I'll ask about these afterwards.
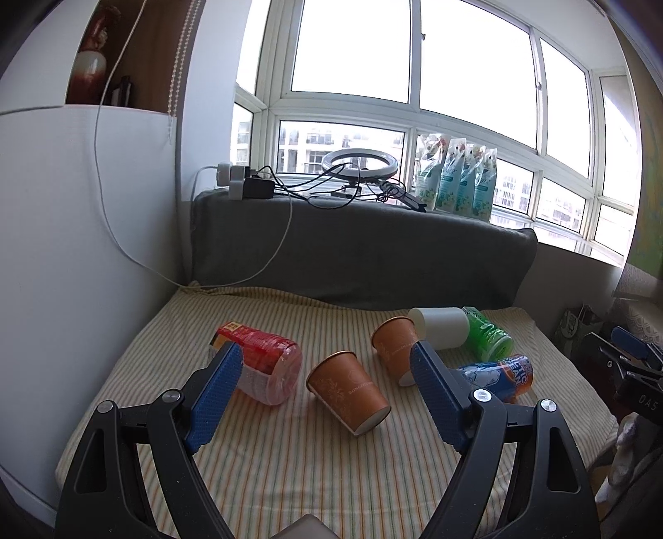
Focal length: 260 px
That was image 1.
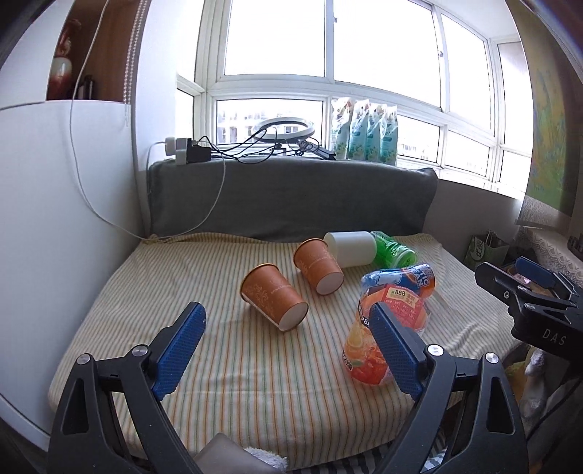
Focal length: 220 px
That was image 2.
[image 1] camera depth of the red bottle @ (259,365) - 25.2 cm.
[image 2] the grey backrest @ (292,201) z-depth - 56.4 cm.
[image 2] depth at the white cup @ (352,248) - 41.8 cm.
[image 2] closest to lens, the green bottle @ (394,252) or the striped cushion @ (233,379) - The striped cushion.
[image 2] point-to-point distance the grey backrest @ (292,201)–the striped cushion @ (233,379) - 44.0 cm.
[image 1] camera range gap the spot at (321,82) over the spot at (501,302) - 43.6 cm.
